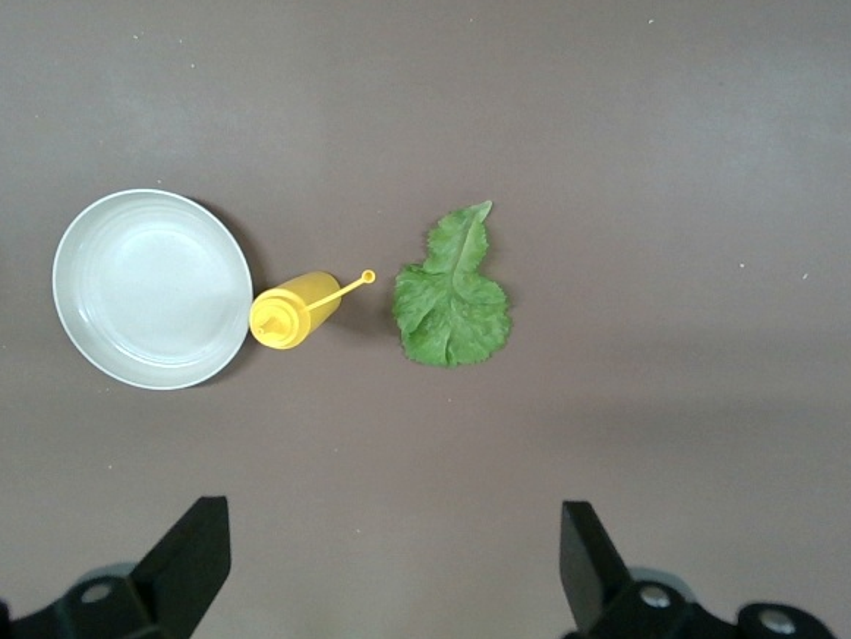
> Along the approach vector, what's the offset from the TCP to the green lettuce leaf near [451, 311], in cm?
39.7
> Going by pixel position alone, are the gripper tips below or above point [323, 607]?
above
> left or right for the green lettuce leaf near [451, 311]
right
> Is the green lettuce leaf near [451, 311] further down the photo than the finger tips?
no
